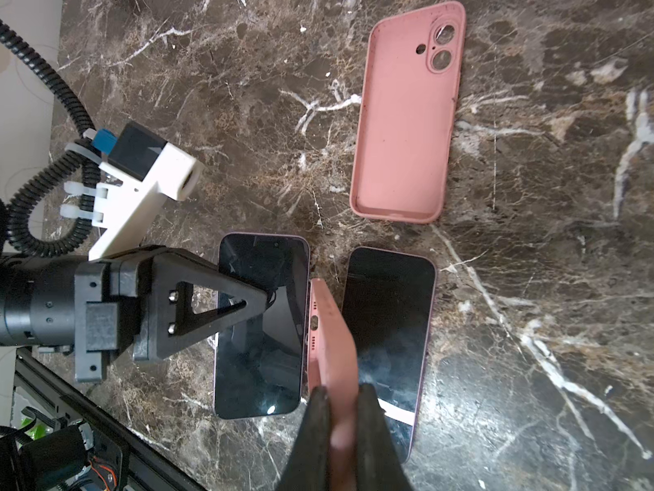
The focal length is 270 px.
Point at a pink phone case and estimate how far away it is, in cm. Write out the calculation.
Position in the image: (408, 104)
Edges: (362, 103), (453, 114)
Apparent size = sqrt((453 - 362)**2 + (114 - 103)**2) = 92 px
Physical size ~ 7.5 cm
Distance from the camera = focal length * physical size / apparent size = 270 * 7.5 / 92 = 22.0 cm
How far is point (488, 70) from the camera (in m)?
0.195
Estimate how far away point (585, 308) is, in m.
0.167
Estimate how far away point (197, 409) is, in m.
0.316
